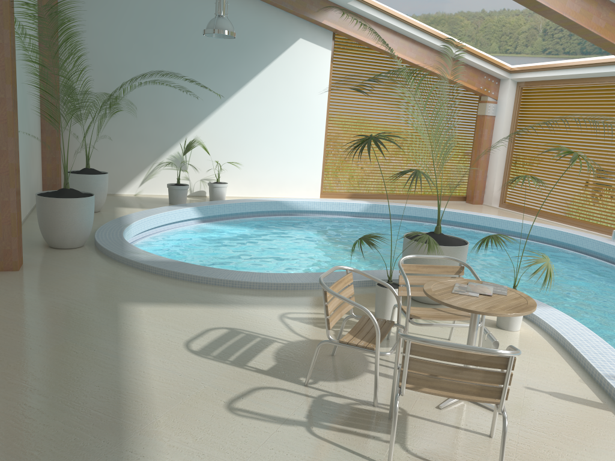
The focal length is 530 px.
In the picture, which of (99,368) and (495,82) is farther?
(495,82)

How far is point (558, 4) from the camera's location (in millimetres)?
7038

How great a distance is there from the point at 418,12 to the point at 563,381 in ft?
54.3

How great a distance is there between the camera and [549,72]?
1140 cm

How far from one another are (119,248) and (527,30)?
1547 centimetres

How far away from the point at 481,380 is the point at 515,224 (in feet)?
28.5

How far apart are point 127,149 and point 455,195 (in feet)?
26.5

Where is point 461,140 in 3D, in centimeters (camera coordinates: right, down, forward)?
(525, -308, 1815)

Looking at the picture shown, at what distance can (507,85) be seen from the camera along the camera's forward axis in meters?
12.6

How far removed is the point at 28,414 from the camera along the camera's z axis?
9.85ft

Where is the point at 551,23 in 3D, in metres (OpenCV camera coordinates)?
(7.61, -6.48, 16.64)

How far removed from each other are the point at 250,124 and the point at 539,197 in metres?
6.80

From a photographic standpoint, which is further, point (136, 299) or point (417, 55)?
point (417, 55)

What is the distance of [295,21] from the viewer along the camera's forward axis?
1119 cm

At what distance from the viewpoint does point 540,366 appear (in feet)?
13.6

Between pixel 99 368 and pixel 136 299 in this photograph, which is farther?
pixel 136 299

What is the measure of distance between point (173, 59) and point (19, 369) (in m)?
8.28

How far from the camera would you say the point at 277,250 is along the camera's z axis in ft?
27.1

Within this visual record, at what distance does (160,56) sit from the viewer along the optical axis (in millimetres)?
10439

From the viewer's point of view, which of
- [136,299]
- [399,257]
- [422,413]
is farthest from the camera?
[399,257]

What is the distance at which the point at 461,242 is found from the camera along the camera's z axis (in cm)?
544

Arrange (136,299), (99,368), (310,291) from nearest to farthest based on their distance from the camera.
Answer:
(99,368) < (136,299) < (310,291)

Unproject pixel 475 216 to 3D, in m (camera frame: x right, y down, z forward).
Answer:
(3.53, -0.30, 11.15)
